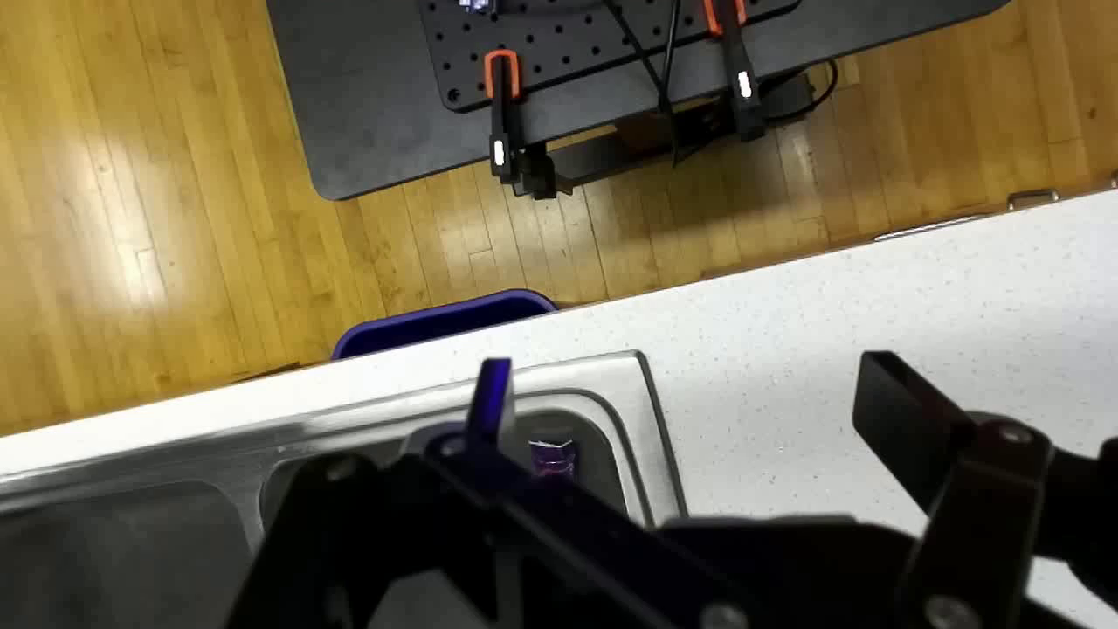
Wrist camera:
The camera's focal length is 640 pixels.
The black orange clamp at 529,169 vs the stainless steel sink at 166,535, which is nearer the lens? The black orange clamp
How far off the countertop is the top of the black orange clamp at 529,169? 2.8cm
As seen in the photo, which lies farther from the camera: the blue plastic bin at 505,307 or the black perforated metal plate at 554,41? The blue plastic bin
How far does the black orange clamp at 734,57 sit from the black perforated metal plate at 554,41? 15.0cm
